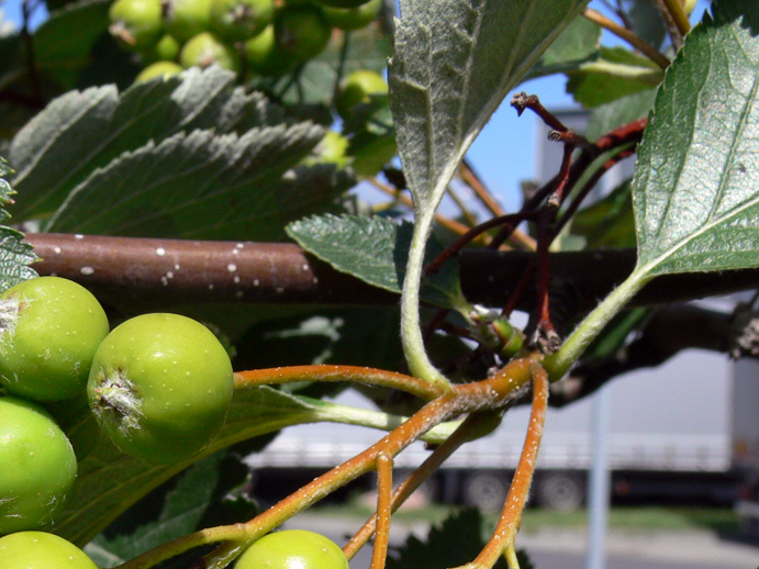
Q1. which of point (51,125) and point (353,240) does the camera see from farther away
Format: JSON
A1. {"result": "point (51,125)"}

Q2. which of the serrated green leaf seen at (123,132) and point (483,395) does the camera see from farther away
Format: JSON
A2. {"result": "serrated green leaf seen at (123,132)"}

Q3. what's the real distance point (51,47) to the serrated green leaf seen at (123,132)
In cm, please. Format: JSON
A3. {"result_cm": 7.3}

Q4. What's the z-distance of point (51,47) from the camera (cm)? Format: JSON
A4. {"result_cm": 25.2}

